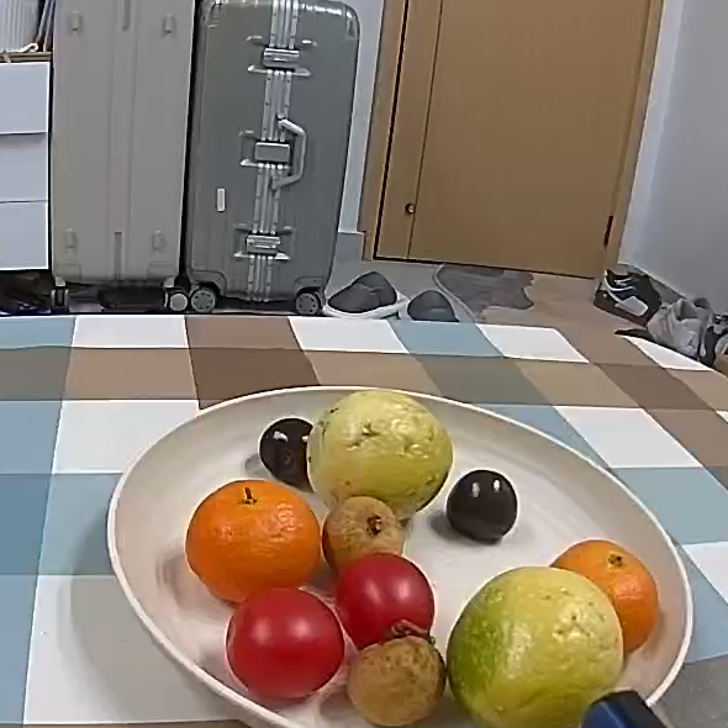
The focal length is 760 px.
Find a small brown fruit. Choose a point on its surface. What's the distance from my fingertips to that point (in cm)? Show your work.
Where the fingertips would meet: at (262, 671), depth ≈ 13.1 cm
Small brown fruit: at (360, 525), depth ≈ 24.3 cm
Forward = object depth − fingertip depth = 24.3 − 13.1 = 11.2 cm
Right of the fingertips ≈ 3.2 cm
Down from the fingertips ≈ -1.8 cm
Total distance = √(forward² + right² + down²) = √(11.2² + 3.2² + (-1.8)²) = 11.8 cm
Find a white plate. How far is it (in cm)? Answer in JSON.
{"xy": [566, 496], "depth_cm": 29.8}
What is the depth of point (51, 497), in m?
0.291
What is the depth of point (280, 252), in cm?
179.6
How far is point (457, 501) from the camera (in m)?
0.280
